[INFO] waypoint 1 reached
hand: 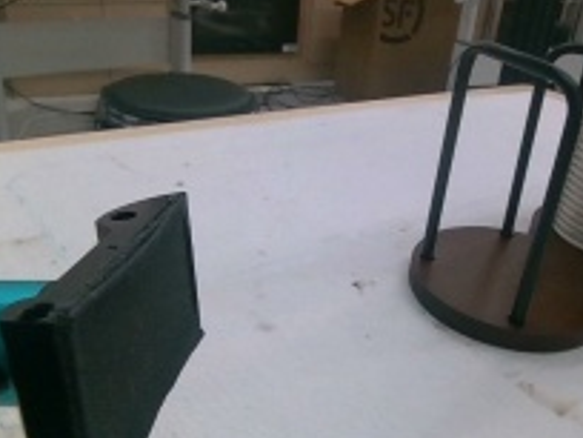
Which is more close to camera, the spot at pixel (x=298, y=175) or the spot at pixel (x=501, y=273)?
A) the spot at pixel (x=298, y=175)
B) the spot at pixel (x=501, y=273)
B
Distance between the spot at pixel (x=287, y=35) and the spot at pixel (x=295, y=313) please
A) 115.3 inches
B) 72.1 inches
A
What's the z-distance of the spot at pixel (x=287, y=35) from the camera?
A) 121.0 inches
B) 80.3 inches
A
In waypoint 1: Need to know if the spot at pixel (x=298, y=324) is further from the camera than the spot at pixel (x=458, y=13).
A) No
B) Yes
A
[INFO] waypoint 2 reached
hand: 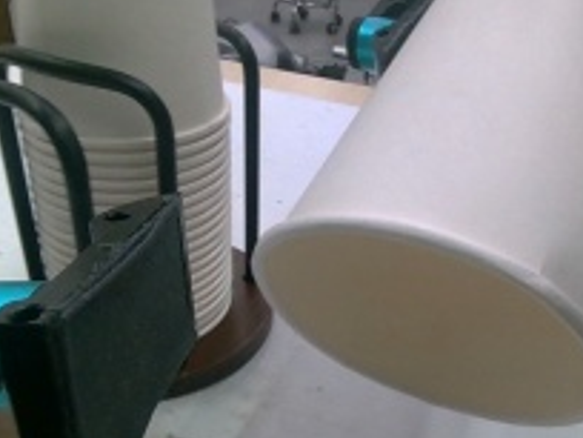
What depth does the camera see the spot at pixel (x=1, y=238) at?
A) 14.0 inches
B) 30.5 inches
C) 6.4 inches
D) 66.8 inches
A
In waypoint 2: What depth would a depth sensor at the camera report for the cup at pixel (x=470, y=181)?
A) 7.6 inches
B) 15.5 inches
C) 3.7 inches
C
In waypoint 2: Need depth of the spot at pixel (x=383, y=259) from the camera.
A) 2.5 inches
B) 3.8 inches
B
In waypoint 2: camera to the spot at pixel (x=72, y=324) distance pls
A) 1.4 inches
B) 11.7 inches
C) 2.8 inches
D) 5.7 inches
C
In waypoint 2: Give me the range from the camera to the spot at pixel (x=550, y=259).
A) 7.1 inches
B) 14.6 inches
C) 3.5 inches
C
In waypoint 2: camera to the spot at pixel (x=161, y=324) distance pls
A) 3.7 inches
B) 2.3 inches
A
